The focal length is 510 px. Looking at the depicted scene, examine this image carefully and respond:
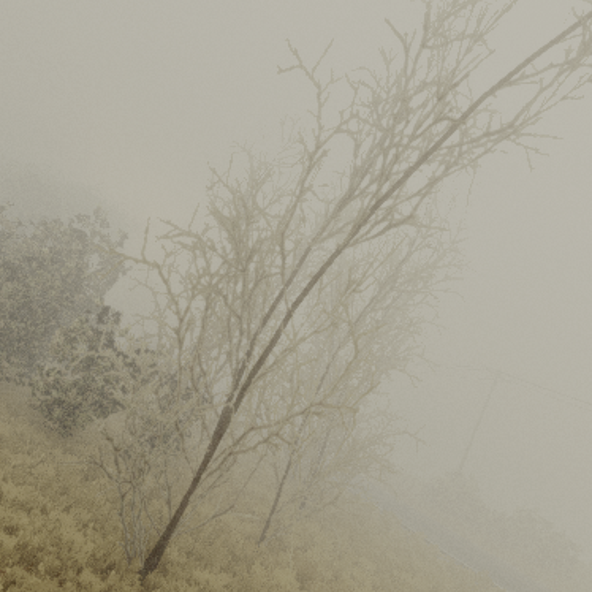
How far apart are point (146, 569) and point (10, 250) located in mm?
16538

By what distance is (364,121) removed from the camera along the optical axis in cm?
794

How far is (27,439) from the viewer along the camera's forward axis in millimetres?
12074

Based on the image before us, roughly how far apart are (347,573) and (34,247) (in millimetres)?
14841

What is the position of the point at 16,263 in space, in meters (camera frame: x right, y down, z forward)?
(-10.07, -1.16, 17.20)

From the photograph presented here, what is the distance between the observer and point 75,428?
45.6 ft

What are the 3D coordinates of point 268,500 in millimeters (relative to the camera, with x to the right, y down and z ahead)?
(-959, 6491, 15982)

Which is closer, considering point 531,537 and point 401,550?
point 401,550

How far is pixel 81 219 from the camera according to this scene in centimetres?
2210

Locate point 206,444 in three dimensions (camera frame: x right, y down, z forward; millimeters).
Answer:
(-4156, 6719, 22612)

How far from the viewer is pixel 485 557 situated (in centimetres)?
2655

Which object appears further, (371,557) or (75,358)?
(371,557)

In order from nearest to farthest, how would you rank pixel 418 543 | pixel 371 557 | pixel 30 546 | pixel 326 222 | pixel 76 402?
pixel 30 546
pixel 326 222
pixel 76 402
pixel 371 557
pixel 418 543

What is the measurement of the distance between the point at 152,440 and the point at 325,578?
6.06 metres

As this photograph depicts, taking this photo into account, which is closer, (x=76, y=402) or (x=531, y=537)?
(x=76, y=402)

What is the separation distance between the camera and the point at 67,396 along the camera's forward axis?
512 inches

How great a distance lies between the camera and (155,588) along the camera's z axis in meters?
8.36

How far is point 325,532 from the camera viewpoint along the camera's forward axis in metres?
17.1

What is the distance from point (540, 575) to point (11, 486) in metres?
30.2

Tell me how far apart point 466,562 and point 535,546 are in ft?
50.9

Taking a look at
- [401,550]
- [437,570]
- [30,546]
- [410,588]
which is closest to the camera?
[30,546]

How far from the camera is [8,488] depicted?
8.58 meters
